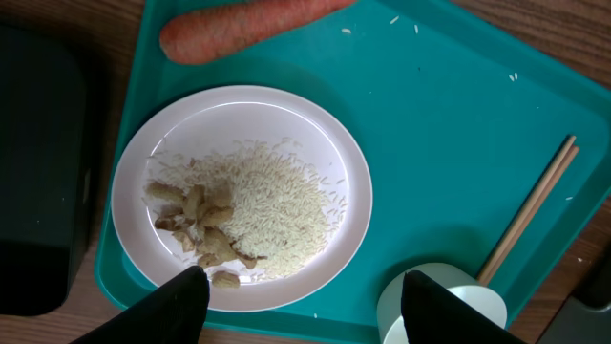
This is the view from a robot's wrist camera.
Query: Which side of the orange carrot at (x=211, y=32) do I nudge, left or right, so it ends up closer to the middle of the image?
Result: left
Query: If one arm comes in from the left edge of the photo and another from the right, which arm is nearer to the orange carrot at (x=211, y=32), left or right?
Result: left
